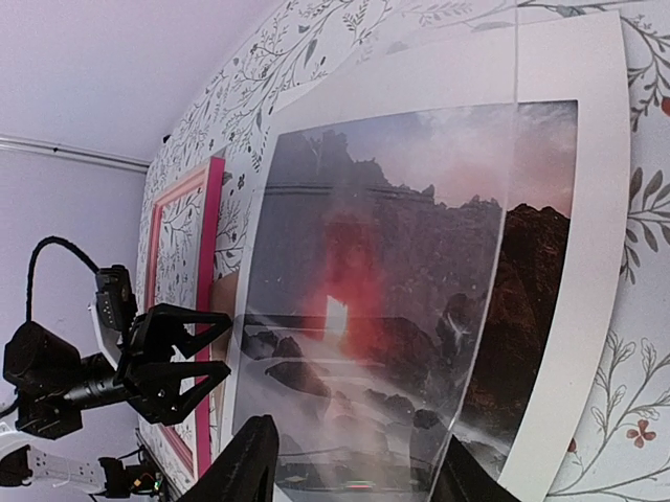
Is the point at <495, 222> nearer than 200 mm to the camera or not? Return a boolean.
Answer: true
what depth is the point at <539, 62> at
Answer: 144 mm
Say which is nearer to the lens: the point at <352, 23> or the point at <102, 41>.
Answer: the point at <352, 23>
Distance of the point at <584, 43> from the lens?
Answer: 124 mm
